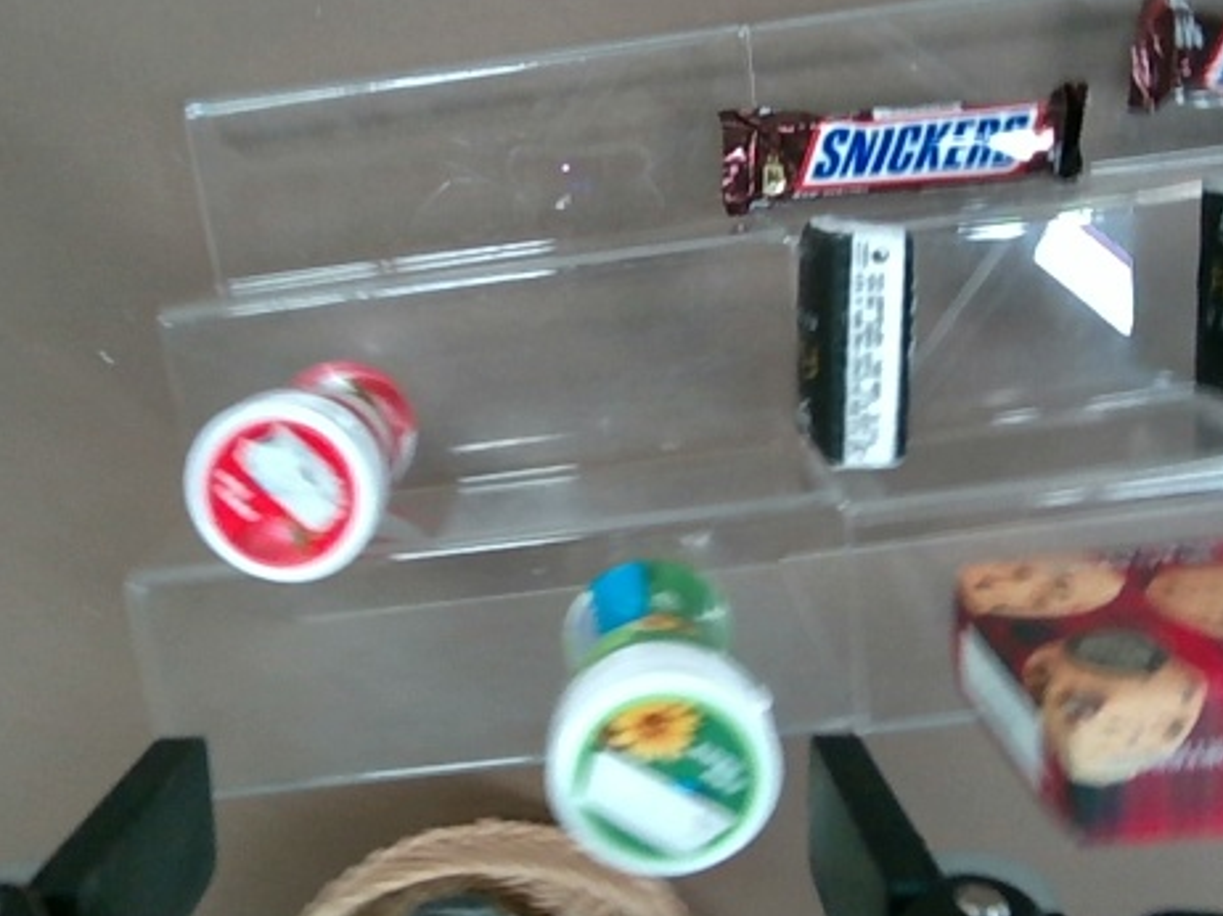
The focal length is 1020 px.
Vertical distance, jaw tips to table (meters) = 0.31
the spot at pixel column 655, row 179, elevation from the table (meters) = 0.00
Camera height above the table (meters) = 0.46
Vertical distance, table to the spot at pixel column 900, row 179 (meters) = 0.05
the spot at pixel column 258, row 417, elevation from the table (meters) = 0.17
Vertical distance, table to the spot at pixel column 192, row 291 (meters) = 0.00
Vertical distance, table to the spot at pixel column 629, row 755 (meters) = 0.23
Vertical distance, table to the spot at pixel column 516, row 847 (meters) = 0.03
